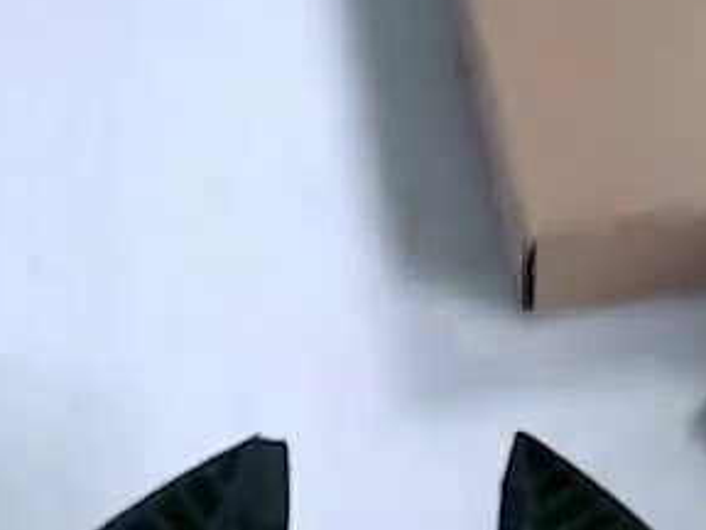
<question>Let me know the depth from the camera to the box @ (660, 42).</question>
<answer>330 mm.</answer>
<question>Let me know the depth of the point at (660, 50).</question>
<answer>329 mm.</answer>
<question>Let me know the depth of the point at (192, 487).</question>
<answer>124 mm.</answer>
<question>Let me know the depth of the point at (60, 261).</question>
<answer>317 mm.</answer>
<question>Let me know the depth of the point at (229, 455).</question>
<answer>130 mm.</answer>
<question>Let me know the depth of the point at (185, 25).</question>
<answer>360 mm.</answer>
